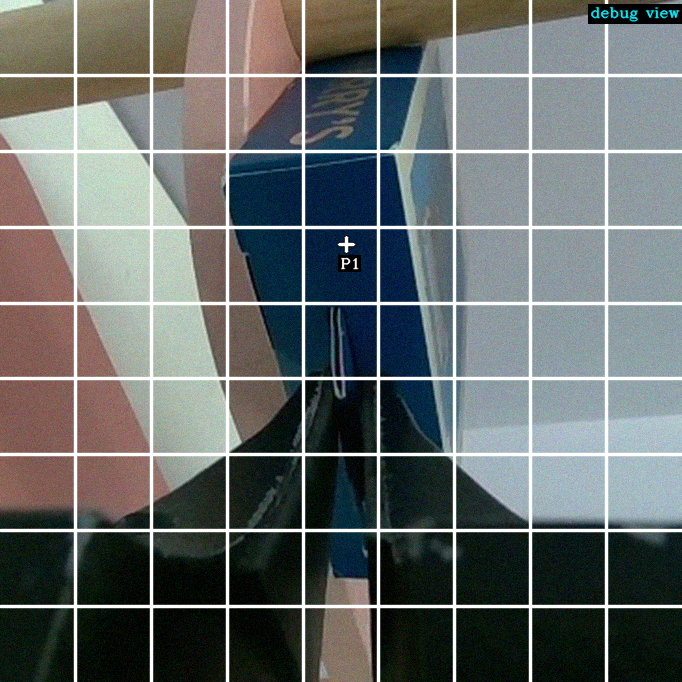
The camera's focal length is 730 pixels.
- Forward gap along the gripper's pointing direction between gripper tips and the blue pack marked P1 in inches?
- about 0.7 inches
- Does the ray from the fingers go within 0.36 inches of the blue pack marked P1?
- nope
